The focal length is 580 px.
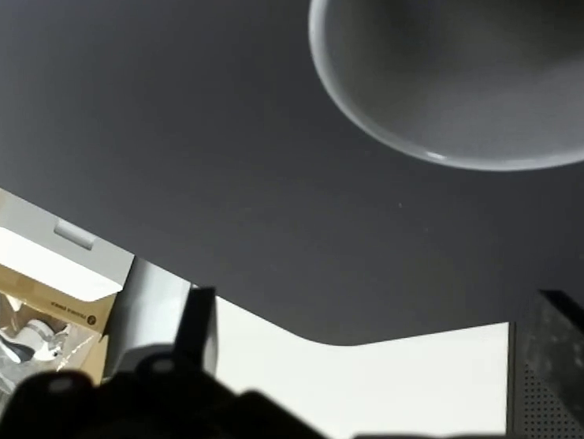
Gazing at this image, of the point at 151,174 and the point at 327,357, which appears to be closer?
the point at 151,174

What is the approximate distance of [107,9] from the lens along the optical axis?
0.310m

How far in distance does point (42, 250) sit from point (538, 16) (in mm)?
1333

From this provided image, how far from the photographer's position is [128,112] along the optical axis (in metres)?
0.384

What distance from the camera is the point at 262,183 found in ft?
1.402

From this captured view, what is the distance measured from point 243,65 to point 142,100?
81 millimetres

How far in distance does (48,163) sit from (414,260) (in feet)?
1.017

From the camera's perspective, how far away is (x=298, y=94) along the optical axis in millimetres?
339

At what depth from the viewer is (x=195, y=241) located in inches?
20.95

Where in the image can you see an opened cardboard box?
(4,277)

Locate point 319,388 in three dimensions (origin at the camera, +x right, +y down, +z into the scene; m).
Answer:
(0.064, 0.396, 1.341)

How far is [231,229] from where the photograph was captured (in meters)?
0.497

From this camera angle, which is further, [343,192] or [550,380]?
[343,192]

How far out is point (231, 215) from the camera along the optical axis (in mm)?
478

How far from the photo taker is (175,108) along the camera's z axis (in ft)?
1.218

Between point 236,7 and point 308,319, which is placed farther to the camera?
point 308,319

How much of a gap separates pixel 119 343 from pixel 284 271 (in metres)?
1.638

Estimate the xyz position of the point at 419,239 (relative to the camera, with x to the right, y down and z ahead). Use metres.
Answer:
(0.099, 0.016, 0.455)
